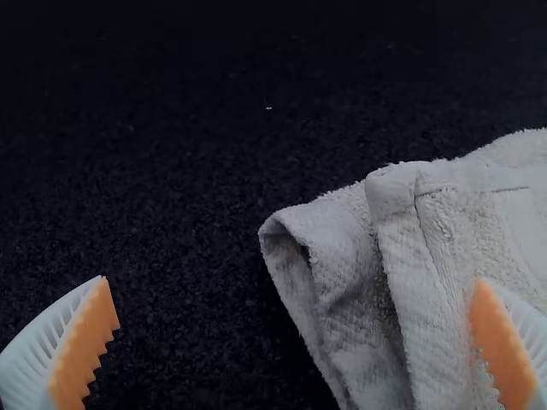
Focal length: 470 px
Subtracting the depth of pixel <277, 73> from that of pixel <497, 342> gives -0.106 meters.
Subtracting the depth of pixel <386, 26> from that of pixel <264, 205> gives -0.084 meters.
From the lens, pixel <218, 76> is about 0.200 meters away.
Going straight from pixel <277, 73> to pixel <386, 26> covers 0.086 meters.
